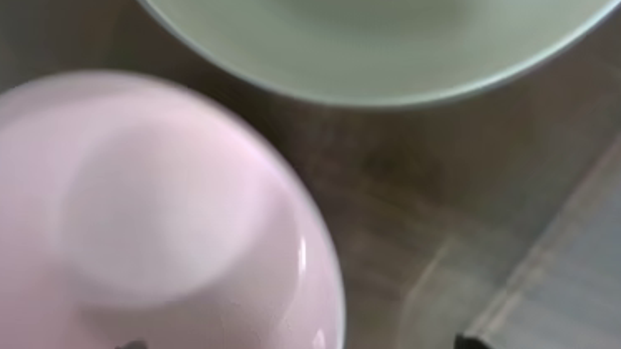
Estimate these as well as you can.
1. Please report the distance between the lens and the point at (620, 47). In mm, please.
Around 160 mm.
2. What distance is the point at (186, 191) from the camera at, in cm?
Around 18.4 cm.
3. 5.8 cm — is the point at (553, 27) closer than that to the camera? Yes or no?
No.
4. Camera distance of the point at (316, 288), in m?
Around 0.179 m.
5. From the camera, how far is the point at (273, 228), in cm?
Around 18.2 cm.
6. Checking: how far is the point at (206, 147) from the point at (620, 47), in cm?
Around 12.9 cm.
